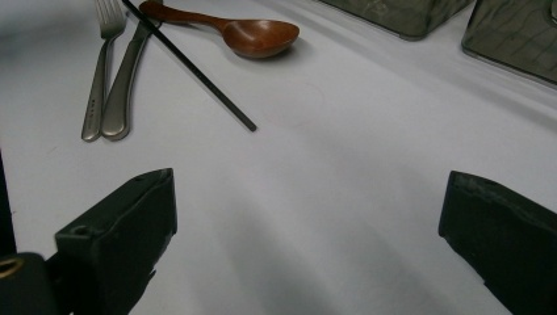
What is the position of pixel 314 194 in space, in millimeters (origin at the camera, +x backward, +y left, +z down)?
(-139, -18, 18)

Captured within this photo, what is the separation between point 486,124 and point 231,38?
16.8 centimetres

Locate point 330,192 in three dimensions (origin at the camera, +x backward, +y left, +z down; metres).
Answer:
(-0.138, -0.025, 0.017)

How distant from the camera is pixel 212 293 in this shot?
120 mm

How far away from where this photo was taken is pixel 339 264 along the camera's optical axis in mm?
118

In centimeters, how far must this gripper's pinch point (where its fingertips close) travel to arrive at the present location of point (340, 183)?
3.6

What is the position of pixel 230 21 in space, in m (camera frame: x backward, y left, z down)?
(-0.213, 0.036, -0.102)

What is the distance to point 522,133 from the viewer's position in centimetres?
13.8

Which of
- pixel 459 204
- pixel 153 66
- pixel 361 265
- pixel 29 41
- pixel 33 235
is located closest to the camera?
pixel 459 204

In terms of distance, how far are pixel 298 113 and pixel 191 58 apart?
0.112 meters

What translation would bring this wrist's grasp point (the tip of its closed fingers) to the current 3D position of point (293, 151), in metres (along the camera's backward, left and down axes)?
(-0.044, 0.000, -0.010)

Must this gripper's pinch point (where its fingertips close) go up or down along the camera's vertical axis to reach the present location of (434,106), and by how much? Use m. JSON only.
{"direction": "up", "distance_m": 0.034}

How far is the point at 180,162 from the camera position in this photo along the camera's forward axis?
0.166 meters

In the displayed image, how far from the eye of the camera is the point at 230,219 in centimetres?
13.9

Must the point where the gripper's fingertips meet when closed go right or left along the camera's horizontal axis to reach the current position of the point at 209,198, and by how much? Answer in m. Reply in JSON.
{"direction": "left", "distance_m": 0.044}

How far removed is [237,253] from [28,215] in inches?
5.06

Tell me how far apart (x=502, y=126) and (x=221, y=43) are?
7.76 inches

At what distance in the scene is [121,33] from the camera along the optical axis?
27.1 centimetres

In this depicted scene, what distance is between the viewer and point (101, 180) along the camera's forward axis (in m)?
0.168

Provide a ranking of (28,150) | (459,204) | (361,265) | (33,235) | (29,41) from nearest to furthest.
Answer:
(459,204) → (361,265) → (33,235) → (28,150) → (29,41)

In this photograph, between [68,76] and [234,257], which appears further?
[68,76]

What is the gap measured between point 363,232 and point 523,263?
64mm

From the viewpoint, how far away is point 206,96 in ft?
0.643

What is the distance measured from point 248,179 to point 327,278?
0.063 metres

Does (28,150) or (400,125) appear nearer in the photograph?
(400,125)

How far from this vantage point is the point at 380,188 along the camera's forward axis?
0.135 metres

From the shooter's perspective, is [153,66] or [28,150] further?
[153,66]
